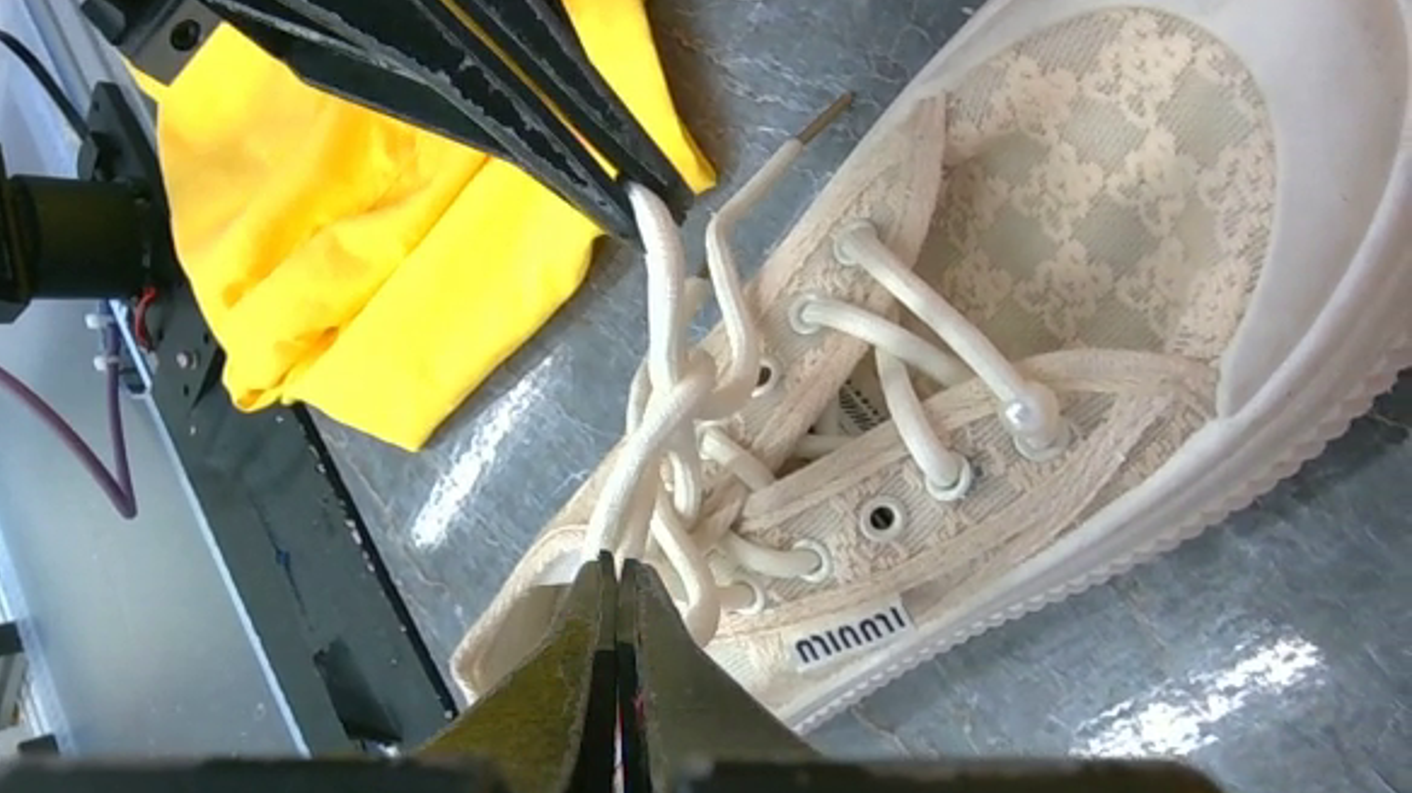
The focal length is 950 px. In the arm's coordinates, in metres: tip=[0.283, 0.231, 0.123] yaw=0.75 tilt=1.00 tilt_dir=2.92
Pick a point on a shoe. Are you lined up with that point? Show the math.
Shoe: at (1098, 284)
Where the gripper would land if lowered straight down: (765, 546)
Error right in the image ≈ 0.048 m
Error up in the image ≈ 0.048 m
Image right, in the arm's axes = (cos(yaw), sin(yaw)) = (cos(0.75), sin(0.75)) = (0.732, 0.682)
Image up, in the arm's axes = (-sin(yaw), cos(yaw)) = (-0.682, 0.732)
Move = error right * image right + error up * image up = 0.048 * (0.732, 0.682) + 0.048 * (-0.682, 0.732) = (0.002, 0.068) m
Target = tip + move = (0.283, 0.231) + (0.002, 0.068) = (0.285, 0.299) m
Distance to move = sqrt(0.002^2 + 0.068^2) = 0.068 m
Lined up (within 0.02 m)? 0.068 >= 0.02, so no
